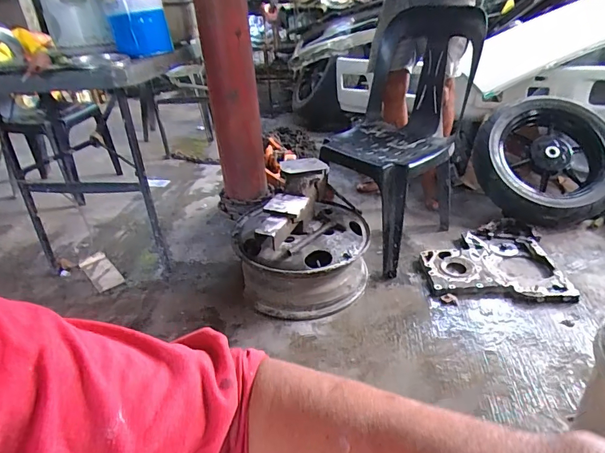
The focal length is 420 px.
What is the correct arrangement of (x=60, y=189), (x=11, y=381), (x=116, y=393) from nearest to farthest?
1. (x=11, y=381)
2. (x=116, y=393)
3. (x=60, y=189)

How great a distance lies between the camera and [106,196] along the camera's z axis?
2101 millimetres

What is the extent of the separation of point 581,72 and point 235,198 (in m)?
1.781

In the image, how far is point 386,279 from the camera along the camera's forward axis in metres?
1.389

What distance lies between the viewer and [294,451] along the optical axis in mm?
241

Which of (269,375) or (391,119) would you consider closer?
(269,375)

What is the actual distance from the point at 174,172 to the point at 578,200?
2.120 metres

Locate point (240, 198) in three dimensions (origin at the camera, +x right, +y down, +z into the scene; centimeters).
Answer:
(-25.3, -11.2, 170.2)

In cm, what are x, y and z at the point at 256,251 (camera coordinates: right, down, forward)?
(-13.9, 7.6, 126.8)

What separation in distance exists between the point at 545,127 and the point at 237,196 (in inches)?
54.87

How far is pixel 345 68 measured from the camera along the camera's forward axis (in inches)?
103.09

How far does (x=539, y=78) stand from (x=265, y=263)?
1756 mm

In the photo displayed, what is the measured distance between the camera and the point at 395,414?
0.222m

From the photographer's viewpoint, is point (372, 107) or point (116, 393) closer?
point (116, 393)

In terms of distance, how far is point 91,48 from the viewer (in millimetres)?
1429

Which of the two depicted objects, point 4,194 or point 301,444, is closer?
point 301,444

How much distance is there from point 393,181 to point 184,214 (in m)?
1.065

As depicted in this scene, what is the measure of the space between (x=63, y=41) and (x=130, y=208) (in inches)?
31.64

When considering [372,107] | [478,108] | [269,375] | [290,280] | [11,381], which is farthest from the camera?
[478,108]

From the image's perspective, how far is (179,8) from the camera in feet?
5.104

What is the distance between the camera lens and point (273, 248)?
1.170 meters

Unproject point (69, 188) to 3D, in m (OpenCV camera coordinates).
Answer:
(-0.797, -0.129, 1.434)

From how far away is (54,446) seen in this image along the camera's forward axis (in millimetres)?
209
